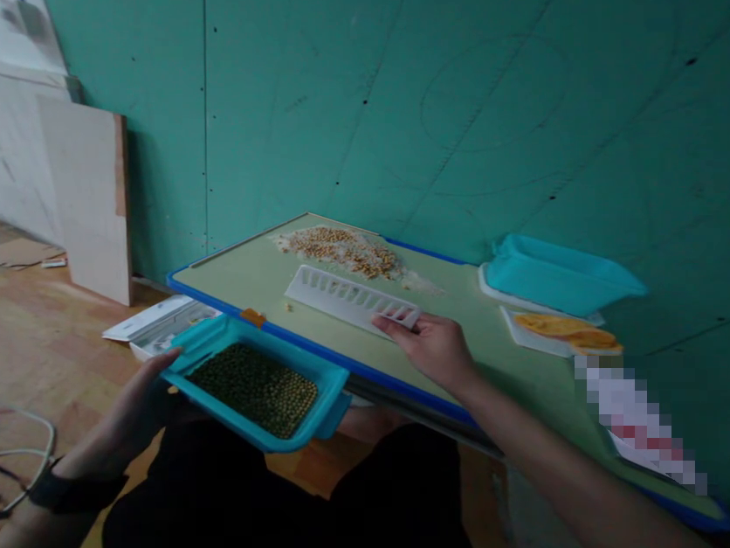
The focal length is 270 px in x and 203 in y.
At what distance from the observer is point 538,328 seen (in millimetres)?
501

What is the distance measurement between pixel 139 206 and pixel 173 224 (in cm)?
17.9

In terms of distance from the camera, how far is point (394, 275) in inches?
21.02

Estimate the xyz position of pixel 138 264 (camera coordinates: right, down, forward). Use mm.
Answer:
(-1118, -60, 1154)

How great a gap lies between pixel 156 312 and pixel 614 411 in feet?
4.199

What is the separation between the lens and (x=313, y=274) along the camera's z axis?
0.976 feet

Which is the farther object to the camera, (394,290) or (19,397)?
(19,397)

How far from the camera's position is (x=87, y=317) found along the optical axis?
95.5 centimetres

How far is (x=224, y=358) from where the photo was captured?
0.377 m

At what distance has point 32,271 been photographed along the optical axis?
3.427 feet

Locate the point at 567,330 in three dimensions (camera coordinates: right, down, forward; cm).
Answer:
(30.9, 11.4, 51.2)

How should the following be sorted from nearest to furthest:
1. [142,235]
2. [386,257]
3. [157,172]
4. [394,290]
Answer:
[394,290] < [386,257] < [157,172] < [142,235]

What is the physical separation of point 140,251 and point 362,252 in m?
1.153

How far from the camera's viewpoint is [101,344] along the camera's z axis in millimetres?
890

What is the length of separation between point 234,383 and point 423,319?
27.2 centimetres

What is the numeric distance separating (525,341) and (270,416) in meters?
0.388

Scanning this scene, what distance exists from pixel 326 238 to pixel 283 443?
0.440m

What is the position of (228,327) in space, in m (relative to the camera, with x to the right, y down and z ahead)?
(-0.195, 0.101, 0.367)

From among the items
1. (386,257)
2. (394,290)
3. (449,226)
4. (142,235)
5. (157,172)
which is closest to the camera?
(394,290)

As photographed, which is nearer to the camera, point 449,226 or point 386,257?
point 386,257

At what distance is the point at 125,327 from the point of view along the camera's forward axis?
90.0cm

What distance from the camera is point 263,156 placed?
0.630 metres
